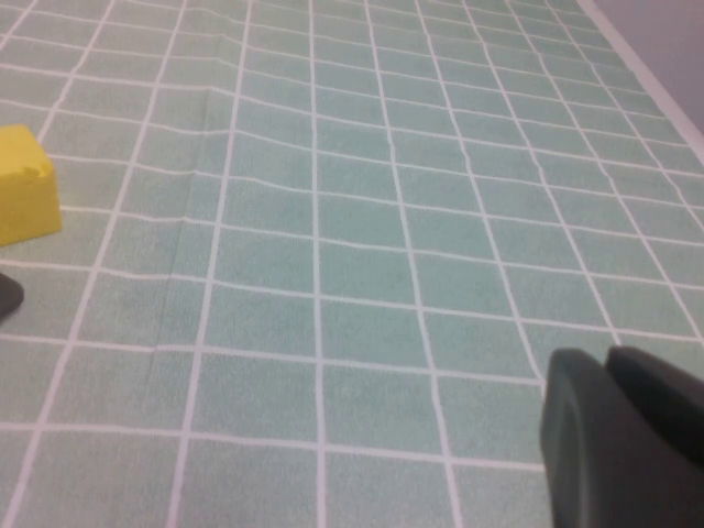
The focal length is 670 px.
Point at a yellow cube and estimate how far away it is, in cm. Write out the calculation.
Position in the image: (23, 197)
Opposite edges: (30, 132), (30, 239)
Size in the image = 239 − 132 = 107 px
Actual size ≈ 4.9 cm
Distance from the camera = focal length × actual size / size in the image = 670 × 4.9 / 107 = 30.7 cm
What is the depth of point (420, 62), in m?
0.55
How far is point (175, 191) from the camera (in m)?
0.36
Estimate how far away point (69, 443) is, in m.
0.24
